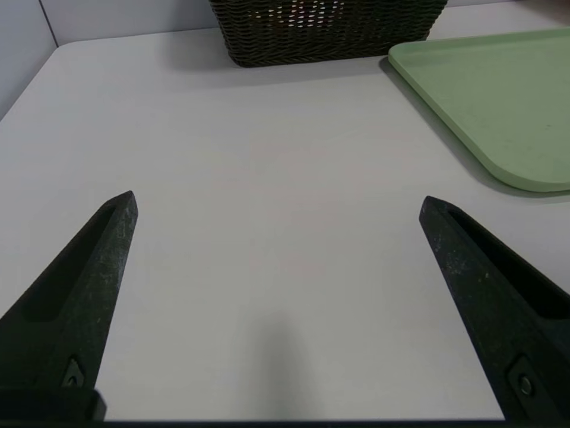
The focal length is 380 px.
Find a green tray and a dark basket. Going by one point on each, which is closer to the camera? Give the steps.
Green tray: pixel (524, 90), depth ≈ 36.0 cm
Dark basket: pixel (279, 31), depth ≈ 41.3 cm
Depths: 36.0 < 41.3
Closer to the camera: green tray
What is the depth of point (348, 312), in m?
0.21
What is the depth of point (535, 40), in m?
0.44
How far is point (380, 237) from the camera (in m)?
0.24
